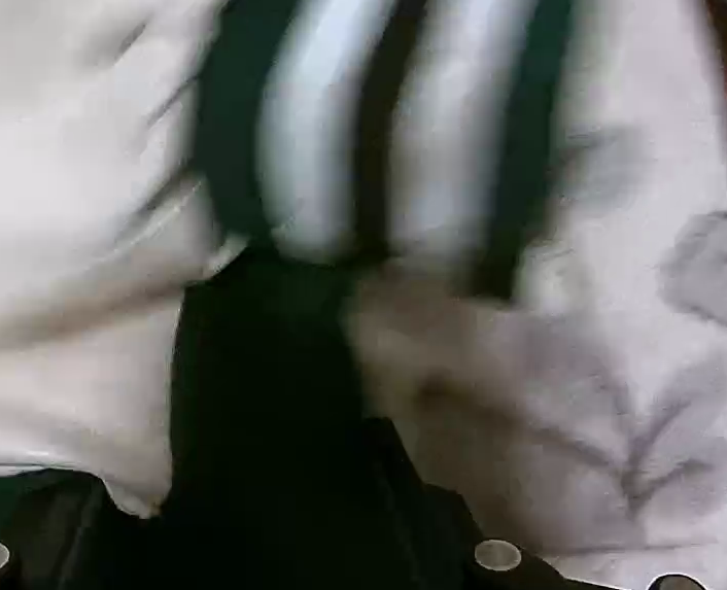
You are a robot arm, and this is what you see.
Along the camera's viewing axis, the spot at pixel (33, 331) is 0.12 m out.
In camera coordinates, the spot at pixel (22, 186) has a depth of 0.12 m.
The spot at pixel (201, 273) has a depth from the camera of 0.13 m.
The estimated depth of the spot at pixel (272, 293) from the camera is 0.14 m.
From where the picture was taken, the spot at pixel (65, 1) is about 0.12 m away.
The distance from the camera to the spot at pixel (721, 159) is 0.16 m.
